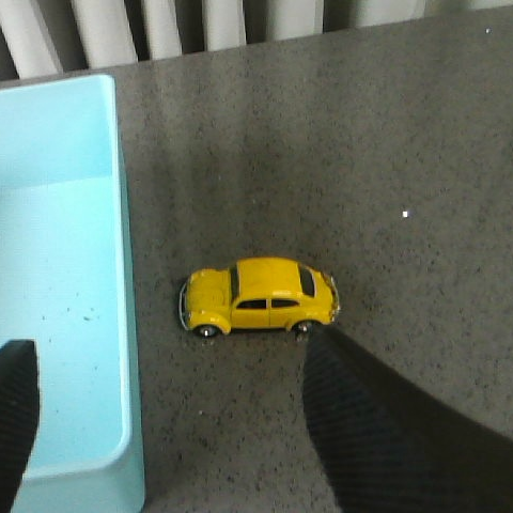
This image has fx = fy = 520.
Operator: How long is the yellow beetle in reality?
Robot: around 4.4 inches
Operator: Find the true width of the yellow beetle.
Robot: Something like 2.0 inches.
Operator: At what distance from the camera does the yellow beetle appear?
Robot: The depth is 14.0 inches.
